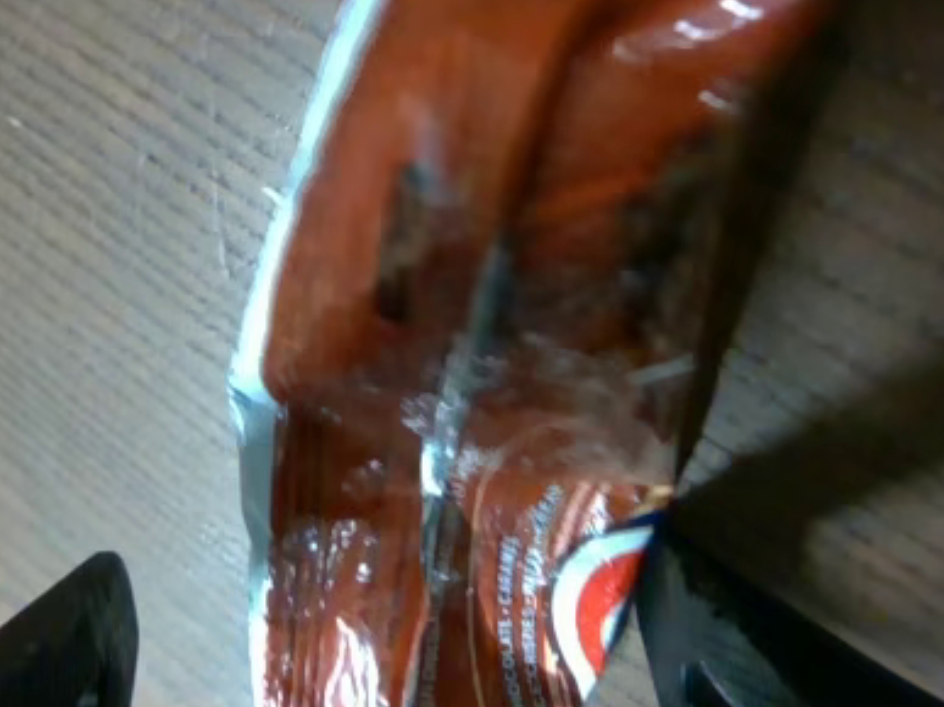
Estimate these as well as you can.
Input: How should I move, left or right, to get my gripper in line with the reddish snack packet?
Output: right
